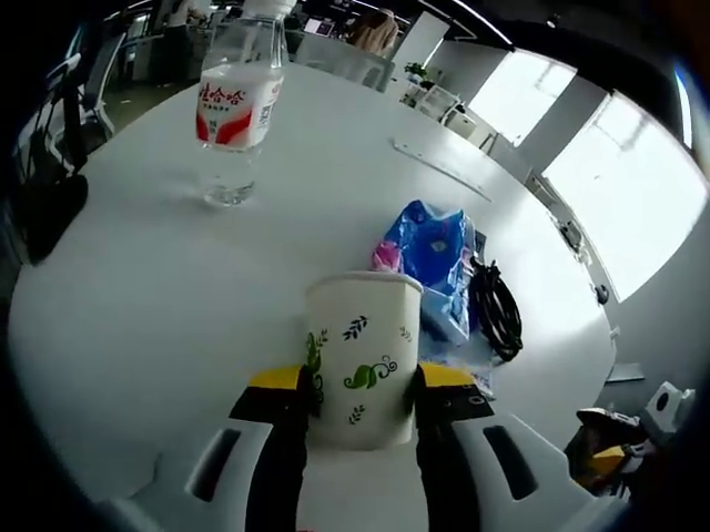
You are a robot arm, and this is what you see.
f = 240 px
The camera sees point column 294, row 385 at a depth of 8.6 cm.
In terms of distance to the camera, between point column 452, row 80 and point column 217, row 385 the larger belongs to point column 452, row 80.
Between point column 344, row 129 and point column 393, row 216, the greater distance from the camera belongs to point column 344, row 129.
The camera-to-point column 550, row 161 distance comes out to 186.2 cm.
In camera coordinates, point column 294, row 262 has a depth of 17.2 cm.
